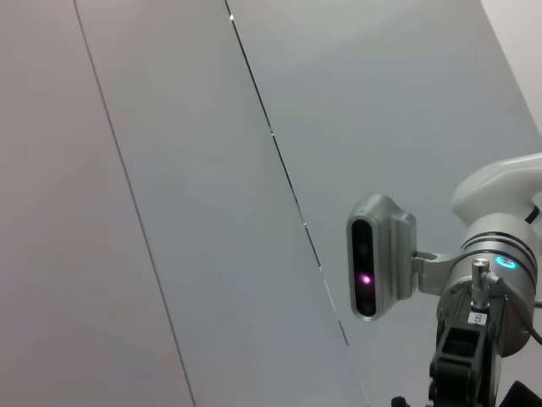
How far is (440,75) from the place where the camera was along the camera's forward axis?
90.8cm

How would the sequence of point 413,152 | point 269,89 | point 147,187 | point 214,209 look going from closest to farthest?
point 147,187 → point 214,209 → point 413,152 → point 269,89

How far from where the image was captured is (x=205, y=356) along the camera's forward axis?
62.3 centimetres

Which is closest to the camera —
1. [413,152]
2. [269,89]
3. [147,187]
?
[147,187]

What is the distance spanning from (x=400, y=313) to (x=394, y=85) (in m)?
0.412

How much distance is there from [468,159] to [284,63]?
41.5 cm

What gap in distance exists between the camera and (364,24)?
3.237ft

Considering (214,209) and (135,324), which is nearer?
(135,324)

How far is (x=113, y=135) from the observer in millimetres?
647

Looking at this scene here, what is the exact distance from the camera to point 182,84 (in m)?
0.845

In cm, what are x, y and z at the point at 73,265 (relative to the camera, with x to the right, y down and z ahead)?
(-18.9, 5.9, 51.1)

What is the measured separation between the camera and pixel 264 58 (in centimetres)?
108.4

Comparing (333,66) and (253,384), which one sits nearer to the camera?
(253,384)

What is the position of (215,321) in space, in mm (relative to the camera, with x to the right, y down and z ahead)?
(-64, 150, 666)

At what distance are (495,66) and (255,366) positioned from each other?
2.048 ft

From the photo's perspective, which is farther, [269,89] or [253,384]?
[269,89]

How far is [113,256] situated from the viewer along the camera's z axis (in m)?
0.561

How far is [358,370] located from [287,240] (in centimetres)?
27.5

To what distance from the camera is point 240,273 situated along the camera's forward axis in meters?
0.759

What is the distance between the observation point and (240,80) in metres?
1.044

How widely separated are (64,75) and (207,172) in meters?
0.255

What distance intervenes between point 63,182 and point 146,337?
0.185 m

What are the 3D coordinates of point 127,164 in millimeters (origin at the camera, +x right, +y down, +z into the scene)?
(-172, -52, 646)
